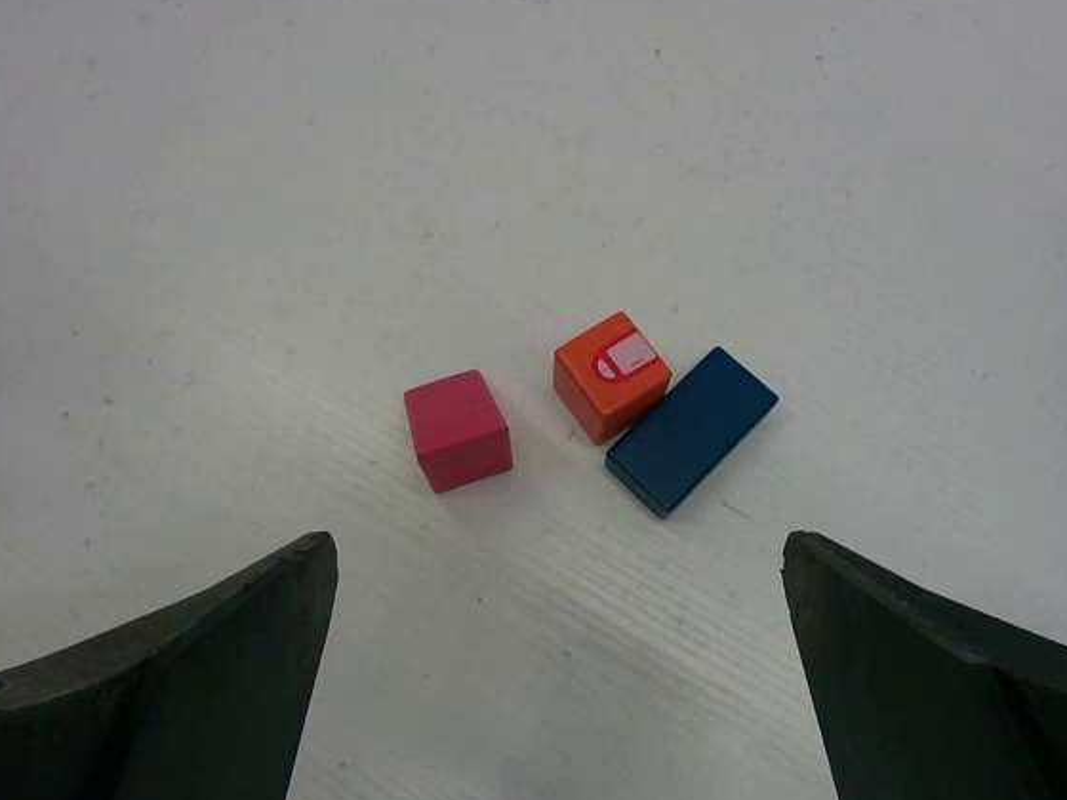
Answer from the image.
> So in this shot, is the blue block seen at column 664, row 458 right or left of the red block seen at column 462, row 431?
right
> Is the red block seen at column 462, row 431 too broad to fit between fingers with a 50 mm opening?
no
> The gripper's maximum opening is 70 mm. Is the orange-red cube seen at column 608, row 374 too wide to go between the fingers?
no
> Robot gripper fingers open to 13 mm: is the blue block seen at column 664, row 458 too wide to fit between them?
yes
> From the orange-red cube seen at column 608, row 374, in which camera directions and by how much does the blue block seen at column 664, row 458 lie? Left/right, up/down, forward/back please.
right 19 mm, down 28 mm, forward 7 mm
